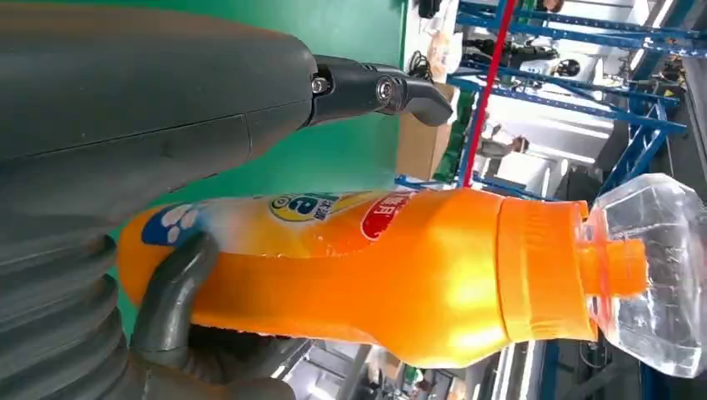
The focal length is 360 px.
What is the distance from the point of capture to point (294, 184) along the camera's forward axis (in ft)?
1.811
